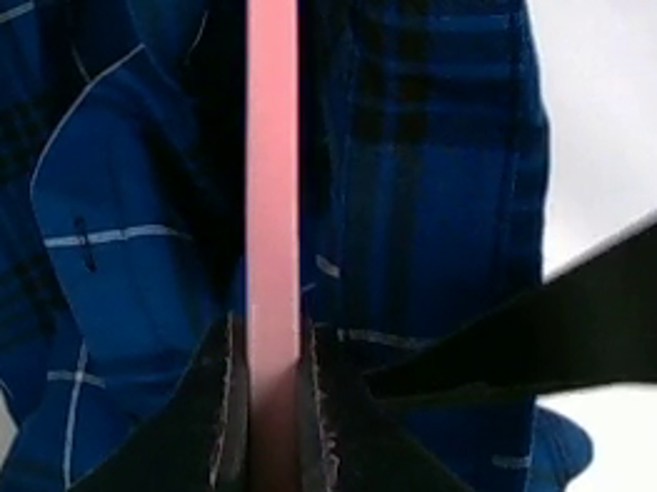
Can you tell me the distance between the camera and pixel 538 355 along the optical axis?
0.151 m

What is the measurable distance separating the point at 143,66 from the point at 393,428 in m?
0.185

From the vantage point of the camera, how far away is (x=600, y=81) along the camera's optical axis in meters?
0.525

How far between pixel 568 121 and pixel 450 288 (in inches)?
13.13

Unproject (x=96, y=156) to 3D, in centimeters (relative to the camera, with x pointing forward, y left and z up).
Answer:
(28.1, 6.8, 2.6)

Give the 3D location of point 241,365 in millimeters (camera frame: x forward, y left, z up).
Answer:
(128, 12, -16)

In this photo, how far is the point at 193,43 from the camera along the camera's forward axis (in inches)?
9.64

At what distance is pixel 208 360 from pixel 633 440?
0.410 metres

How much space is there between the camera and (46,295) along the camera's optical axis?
421 millimetres

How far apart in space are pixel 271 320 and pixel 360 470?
1.50 inches

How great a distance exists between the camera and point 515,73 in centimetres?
18.9

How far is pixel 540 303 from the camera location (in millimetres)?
149

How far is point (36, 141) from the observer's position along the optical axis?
417 millimetres

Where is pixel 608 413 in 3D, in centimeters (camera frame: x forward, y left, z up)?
(49.0, -13.8, -8.3)

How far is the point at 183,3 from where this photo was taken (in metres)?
0.233

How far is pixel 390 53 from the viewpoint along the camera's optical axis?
0.193 meters

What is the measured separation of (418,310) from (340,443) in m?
0.115

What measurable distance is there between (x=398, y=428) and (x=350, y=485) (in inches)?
0.69
